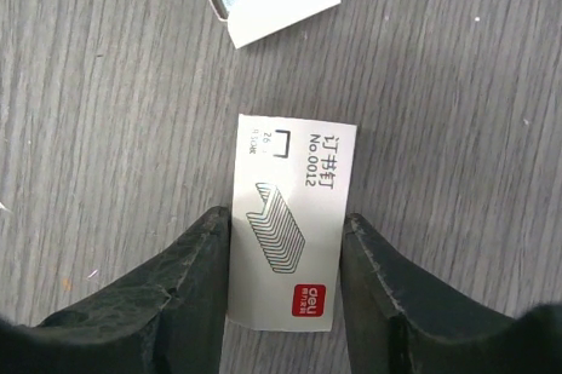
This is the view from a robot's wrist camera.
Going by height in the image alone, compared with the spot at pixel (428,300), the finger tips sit higher.
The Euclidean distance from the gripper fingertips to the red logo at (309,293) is 0.023 m.
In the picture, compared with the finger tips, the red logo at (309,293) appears lower.
